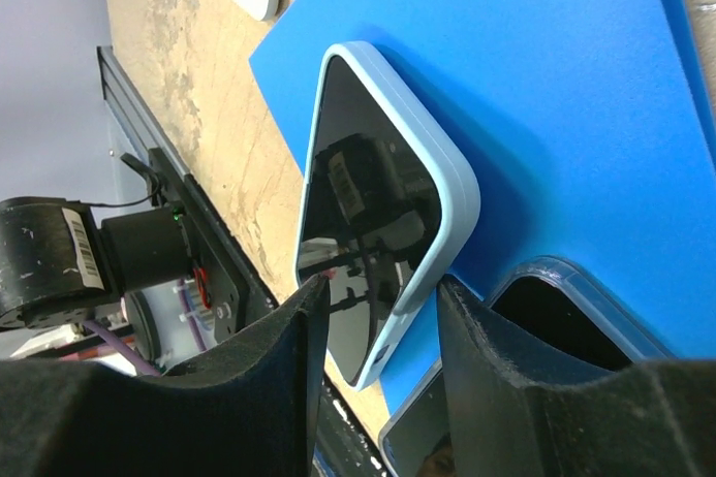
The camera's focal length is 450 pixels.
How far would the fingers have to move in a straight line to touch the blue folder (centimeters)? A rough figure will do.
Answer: 8 centimetres
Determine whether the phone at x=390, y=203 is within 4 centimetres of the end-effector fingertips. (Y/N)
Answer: Y
